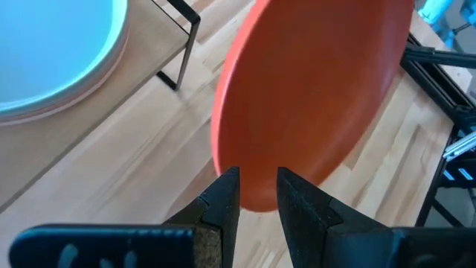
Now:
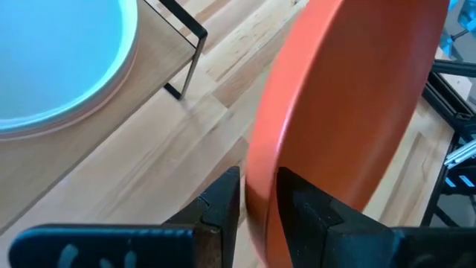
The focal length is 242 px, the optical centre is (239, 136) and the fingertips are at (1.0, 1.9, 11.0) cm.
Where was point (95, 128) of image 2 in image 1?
[85, 115]
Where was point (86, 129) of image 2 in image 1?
[75, 117]
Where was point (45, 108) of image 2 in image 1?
[36, 92]
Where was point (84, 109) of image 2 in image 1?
[73, 95]
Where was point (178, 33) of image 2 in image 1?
[173, 22]
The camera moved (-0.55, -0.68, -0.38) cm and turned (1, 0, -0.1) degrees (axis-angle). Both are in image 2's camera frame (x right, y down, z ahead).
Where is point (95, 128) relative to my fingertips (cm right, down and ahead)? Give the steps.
Same point in image 1: (85, 115)
Lens distortion: small
Corrected for the turn = (85, 115) rotated by (-1, 0, 0.1) degrees = (85, 119)
Shift in x = 85 - 95 = -10 px
Pixels from centre = 85 - 239 = -154 px
Depth = (focal length × move right - pixels from centre × move ahead) / shift = (242 × (-0.55) - (-154) × (-0.38)) / (-10) = (-133.1 - 58.52) / (-10) = -191.62 / (-10) = 19.2 cm
Right of the camera ≈ -11.6 cm
Down from the camera ≈ -0.6 cm
From the fingertips = (right, down, depth) - fingertips = (-11.6, -0.6, 19.2) - (1.0, 1.9, 11.0) = (-12.6, -2.5, 8.2) cm
If I closed now, would that point be between the fingertips? no
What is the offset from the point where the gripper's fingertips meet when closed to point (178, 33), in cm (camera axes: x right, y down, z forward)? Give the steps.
Same point in image 1: (173, 22)
Lens distortion: small
Corrected for the turn = (173, 22) rotated by (-1, 0, 0.1) degrees = (174, 27)
Shift in y = 27 - 33 = -6 px, too small to triangulate
Depth by eye ≈ 23.9 cm
Right of the camera = (x - centre x) × depth / focal length = (178 - 239) × 23.9 / 242 = -6.0 cm
Down from the camera = (y - centre y) × depth / focal length = (33 - 136) × 23.9 / 242 = -10.2 cm
From the fingertips = (right, down, depth) - fingertips = (-6.0, -10.2, 23.9) - (1.0, 1.9, 11.0) = (-7.0, -12.1, 12.9) cm
If I closed now, would that point be between the fingertips? no
